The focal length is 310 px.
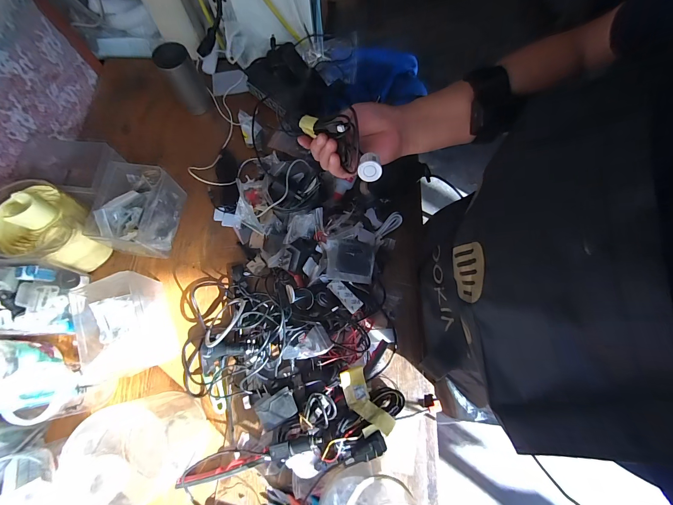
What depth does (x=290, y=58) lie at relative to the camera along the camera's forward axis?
61.6 centimetres

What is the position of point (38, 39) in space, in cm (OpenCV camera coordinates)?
(-53.9, -38.5, 55.7)

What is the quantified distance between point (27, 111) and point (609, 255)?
82.0cm

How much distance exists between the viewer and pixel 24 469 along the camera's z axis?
0.35 metres

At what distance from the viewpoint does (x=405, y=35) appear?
183.0 centimetres

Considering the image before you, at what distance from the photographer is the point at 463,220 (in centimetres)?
27.1

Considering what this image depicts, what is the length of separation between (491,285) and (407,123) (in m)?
0.21

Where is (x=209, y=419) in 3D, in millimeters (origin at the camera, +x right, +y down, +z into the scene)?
(-201, 262, 485)

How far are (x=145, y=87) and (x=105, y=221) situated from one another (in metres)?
0.34

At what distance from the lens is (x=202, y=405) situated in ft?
1.59

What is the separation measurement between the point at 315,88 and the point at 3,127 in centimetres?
52.3

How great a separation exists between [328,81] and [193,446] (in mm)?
679

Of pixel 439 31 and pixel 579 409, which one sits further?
pixel 439 31

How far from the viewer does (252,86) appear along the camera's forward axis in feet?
2.03

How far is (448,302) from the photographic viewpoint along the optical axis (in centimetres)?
36.5

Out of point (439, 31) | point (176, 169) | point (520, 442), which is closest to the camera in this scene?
point (520, 442)

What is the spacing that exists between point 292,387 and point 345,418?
0.09m

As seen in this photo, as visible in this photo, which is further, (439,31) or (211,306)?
(439,31)

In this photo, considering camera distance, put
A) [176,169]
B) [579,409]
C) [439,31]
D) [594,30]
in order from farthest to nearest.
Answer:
1. [439,31]
2. [176,169]
3. [594,30]
4. [579,409]

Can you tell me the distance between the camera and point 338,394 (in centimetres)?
44.4

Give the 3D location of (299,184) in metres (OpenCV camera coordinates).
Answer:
(-0.068, -0.124, 0.564)

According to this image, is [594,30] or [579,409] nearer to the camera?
[579,409]

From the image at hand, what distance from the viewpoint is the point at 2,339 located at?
44.6cm
